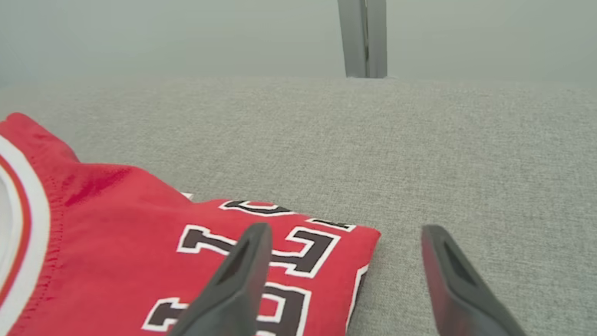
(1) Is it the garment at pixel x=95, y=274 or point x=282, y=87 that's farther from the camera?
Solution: point x=282, y=87
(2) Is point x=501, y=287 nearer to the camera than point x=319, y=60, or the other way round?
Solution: point x=501, y=287
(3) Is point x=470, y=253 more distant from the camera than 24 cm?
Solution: no
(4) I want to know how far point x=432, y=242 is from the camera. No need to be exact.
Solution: 9 cm
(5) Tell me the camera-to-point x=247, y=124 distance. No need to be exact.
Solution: 32 cm
